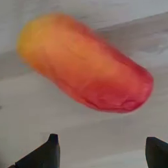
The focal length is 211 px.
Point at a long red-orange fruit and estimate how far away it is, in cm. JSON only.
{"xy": [84, 62], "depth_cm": 14.8}
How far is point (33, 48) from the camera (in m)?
0.152
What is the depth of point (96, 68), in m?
0.149
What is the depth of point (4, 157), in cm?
23.3
